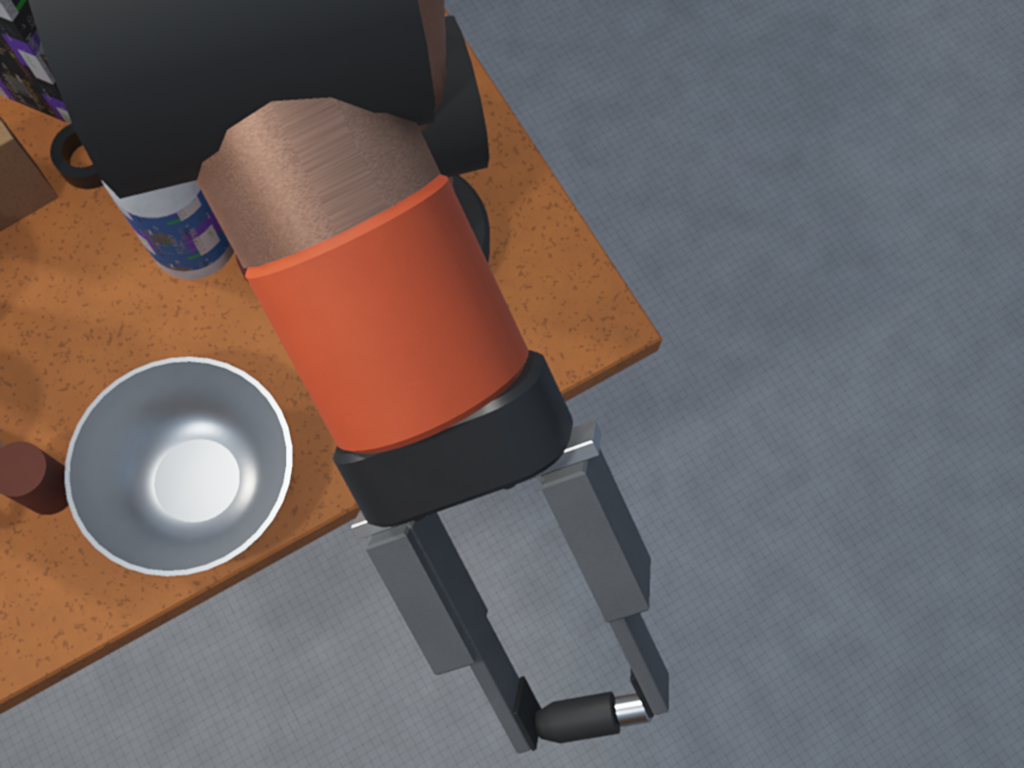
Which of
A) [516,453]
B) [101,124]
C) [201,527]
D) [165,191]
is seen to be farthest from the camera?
[201,527]

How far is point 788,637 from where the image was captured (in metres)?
1.701

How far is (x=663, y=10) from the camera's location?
80.53 inches

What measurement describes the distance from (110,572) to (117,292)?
21.0 cm

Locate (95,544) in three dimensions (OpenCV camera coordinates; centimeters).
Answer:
(-27.1, 10.4, 74.3)

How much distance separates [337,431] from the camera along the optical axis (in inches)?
14.60

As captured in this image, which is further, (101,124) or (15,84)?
(15,84)

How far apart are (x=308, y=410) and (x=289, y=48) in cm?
53.3

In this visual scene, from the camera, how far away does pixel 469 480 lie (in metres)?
0.373

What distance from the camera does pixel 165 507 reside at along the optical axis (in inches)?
31.51

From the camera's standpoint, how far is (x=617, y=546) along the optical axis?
38.4cm

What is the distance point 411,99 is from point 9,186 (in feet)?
1.973

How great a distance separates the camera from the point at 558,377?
2.754 ft

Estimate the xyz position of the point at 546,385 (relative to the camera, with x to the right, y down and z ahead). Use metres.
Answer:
(0.011, 0.001, 0.379)

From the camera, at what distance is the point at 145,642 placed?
1.684 meters

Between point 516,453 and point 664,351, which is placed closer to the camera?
point 516,453

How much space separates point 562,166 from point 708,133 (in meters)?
0.261

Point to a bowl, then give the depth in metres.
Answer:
(178, 466), 0.810 metres
